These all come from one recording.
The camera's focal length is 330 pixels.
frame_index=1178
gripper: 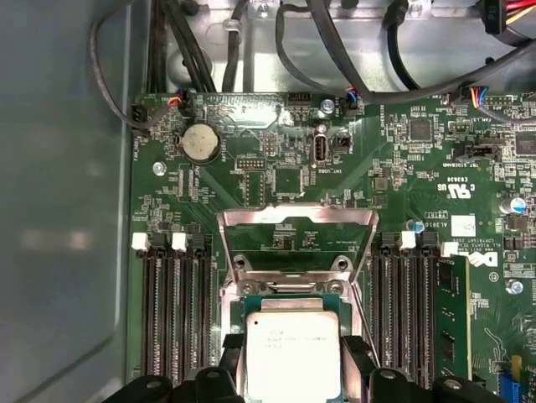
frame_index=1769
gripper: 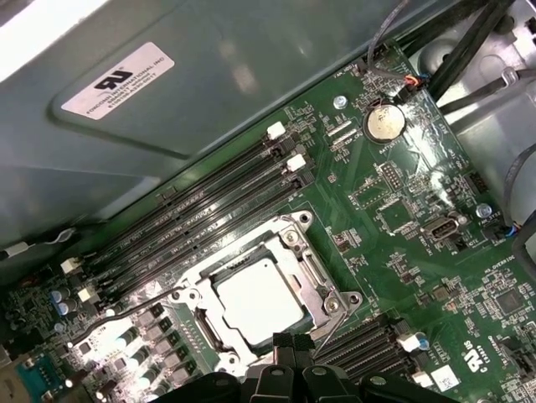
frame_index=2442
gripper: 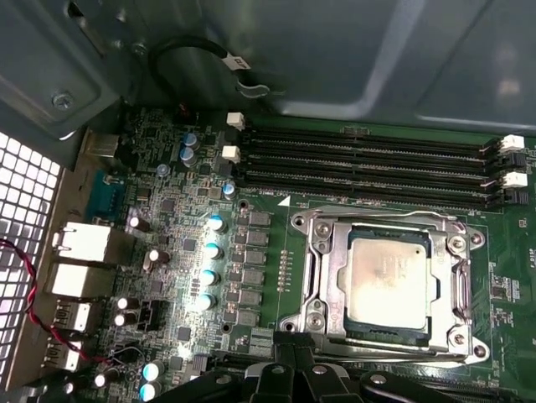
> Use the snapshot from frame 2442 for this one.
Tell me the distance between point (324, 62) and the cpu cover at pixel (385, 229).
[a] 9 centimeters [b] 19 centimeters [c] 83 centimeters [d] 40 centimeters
[a] 9 centimeters
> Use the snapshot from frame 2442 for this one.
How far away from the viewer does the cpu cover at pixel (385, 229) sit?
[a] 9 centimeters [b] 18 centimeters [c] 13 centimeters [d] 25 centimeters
[b] 18 centimeters
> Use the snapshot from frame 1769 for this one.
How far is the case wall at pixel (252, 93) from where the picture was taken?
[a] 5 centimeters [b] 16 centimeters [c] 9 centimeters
[b] 16 centimeters
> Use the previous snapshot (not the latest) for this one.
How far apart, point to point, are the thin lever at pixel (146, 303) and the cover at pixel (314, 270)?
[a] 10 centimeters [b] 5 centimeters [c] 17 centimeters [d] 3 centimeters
[a] 10 centimeters
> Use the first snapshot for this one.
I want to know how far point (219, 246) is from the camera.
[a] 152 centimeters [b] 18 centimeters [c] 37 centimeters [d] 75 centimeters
[b] 18 centimeters
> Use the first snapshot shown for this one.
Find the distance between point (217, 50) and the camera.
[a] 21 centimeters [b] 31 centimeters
[a] 21 centimeters
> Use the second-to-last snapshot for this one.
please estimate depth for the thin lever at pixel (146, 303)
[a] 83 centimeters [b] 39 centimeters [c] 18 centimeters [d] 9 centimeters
[c] 18 centimeters
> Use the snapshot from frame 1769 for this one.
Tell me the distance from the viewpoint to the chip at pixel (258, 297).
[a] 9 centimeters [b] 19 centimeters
[b] 19 centimeters
